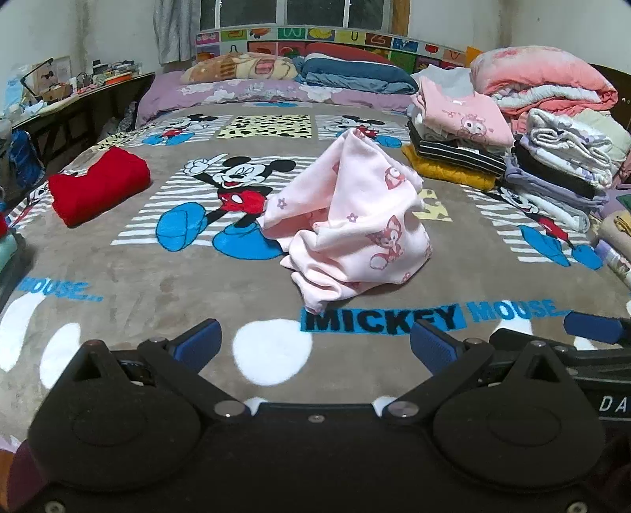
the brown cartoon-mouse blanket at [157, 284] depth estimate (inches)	11.4
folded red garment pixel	[98, 190]
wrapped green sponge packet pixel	not in the image
